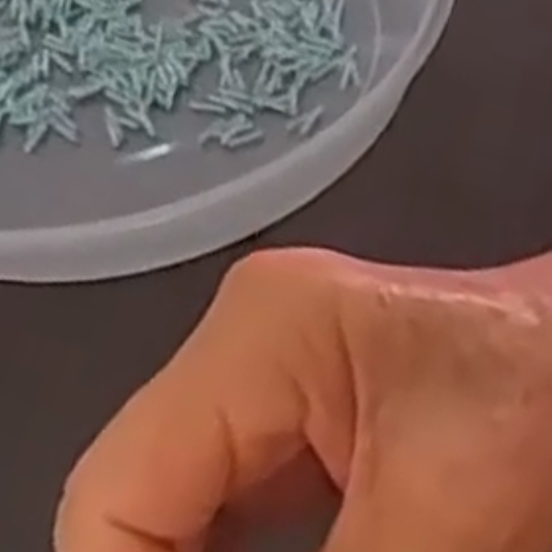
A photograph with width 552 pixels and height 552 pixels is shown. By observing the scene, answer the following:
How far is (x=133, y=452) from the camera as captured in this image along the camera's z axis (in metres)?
0.201

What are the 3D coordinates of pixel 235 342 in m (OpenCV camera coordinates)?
(-0.006, 0.010, 0.202)

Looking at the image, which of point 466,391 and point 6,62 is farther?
point 6,62

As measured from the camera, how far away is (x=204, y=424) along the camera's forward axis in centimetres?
20.0

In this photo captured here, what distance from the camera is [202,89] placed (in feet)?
1.413

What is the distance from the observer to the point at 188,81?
43.2 centimetres

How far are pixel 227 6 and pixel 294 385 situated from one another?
0.281 meters

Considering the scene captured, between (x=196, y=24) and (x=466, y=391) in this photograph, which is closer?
(x=466, y=391)

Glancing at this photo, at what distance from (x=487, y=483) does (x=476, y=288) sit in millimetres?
35

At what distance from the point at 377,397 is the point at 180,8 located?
0.938 ft

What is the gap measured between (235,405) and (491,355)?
4.2 cm

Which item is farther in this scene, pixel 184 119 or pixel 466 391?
pixel 184 119

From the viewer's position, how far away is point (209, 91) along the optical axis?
0.429 meters

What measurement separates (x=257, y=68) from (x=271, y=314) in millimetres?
241

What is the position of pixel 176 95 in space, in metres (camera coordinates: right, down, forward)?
(-0.034, -0.061, 0.430)

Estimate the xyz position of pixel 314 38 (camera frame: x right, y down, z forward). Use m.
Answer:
(0.013, -0.082, 0.435)

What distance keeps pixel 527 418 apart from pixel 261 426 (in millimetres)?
42

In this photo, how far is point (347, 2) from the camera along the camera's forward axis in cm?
44.5

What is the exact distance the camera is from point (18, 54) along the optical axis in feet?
1.489

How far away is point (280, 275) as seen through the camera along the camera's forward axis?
0.678 feet

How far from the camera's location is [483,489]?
0.644 ft
